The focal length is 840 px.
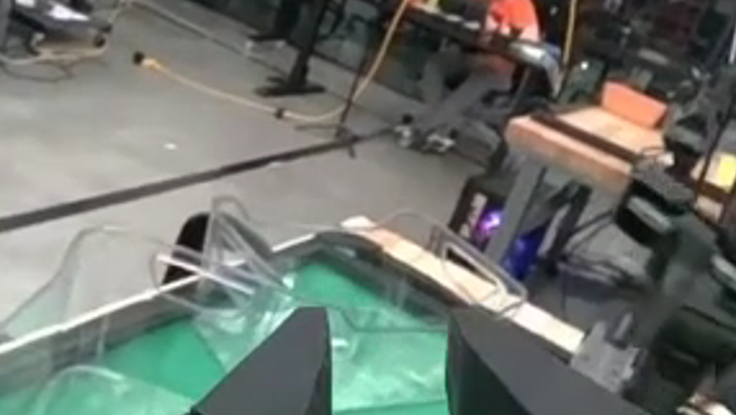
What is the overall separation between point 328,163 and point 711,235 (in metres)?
3.338

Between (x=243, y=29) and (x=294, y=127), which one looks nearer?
(x=294, y=127)

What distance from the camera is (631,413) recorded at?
7.7 centimetres

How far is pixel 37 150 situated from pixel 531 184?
176.3cm

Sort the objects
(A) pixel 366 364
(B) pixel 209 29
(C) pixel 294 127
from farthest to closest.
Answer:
(B) pixel 209 29 > (C) pixel 294 127 > (A) pixel 366 364

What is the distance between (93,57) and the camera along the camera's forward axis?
4071 millimetres

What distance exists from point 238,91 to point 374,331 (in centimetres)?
375.5

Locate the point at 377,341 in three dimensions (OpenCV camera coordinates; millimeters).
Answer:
(6, 118, 737)

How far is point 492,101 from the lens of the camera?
4426mm

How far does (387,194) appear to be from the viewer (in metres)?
3.712

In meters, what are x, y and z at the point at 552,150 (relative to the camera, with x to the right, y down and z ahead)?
(0.432, -0.135, 2.013)

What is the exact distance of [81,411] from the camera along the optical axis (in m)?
0.527

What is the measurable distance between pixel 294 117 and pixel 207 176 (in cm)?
112.7

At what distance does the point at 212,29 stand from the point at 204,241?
15.799 feet

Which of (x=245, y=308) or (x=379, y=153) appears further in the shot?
(x=379, y=153)

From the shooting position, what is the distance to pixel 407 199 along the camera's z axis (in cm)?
372.0

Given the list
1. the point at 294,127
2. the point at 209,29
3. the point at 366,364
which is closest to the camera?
the point at 366,364

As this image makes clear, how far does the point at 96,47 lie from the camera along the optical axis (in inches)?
163.74

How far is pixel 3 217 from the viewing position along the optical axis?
2378 mm

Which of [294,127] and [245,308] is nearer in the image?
[245,308]

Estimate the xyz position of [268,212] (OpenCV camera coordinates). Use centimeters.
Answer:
(-37.4, 1.9, 308.4)

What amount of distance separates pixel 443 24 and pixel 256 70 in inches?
53.76

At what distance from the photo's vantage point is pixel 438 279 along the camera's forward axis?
35.32 inches
